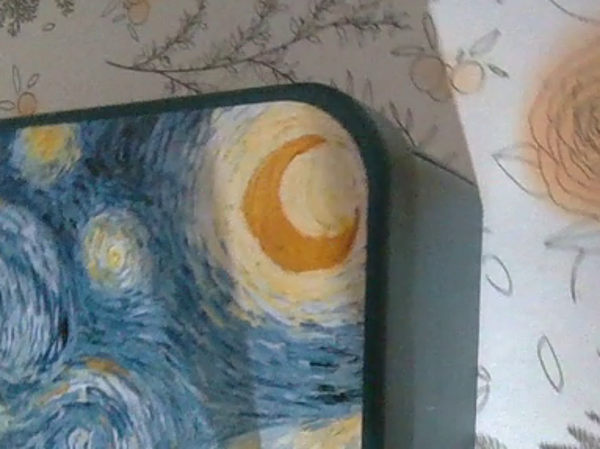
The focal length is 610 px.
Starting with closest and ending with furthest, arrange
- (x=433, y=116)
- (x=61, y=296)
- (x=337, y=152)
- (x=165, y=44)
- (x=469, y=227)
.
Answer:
1. (x=337, y=152)
2. (x=61, y=296)
3. (x=469, y=227)
4. (x=433, y=116)
5. (x=165, y=44)

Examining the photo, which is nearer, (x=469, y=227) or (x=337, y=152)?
(x=337, y=152)

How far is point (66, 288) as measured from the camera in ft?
0.36

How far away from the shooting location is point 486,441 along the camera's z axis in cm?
14.7

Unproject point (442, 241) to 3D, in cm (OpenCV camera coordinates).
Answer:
(2.6, 0.3, 11.0)

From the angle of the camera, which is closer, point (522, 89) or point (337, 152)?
point (337, 152)

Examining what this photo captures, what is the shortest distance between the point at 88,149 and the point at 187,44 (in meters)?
0.10

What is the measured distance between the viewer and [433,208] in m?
0.10

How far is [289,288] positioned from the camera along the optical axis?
0.293 ft

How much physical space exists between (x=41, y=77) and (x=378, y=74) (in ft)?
0.43

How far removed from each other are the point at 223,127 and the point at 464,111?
0.264ft

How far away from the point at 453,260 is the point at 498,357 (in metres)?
0.04

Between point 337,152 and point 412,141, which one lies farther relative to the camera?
point 412,141

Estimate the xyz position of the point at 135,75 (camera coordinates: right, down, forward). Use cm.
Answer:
(-5.4, -4.8, 20.8)

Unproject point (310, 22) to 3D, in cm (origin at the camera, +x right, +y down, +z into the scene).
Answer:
(0.3, -5.6, 17.7)

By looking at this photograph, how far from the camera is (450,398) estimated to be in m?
0.12

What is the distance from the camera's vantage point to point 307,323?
8.8 cm

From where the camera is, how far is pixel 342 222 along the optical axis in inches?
3.38

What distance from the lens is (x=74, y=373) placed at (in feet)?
0.36

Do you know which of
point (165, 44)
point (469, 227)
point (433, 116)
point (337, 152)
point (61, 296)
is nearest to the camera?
point (337, 152)

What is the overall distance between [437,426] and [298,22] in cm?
12.1

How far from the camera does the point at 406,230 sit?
3.51 inches
